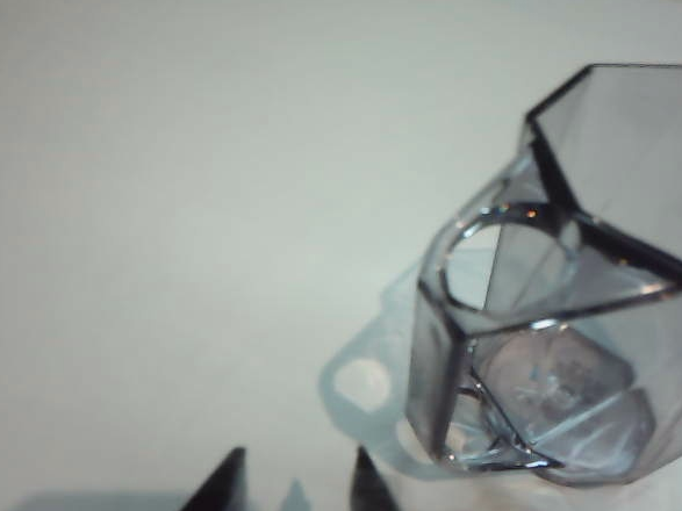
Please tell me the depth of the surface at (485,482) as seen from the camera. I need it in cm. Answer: 16.3cm.
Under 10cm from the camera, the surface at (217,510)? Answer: Yes.
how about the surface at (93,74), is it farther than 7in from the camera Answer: Yes.
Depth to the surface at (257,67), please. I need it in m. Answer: 0.333m.
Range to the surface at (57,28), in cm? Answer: 36.1cm.
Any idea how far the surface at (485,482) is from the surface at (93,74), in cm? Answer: 30.6cm.
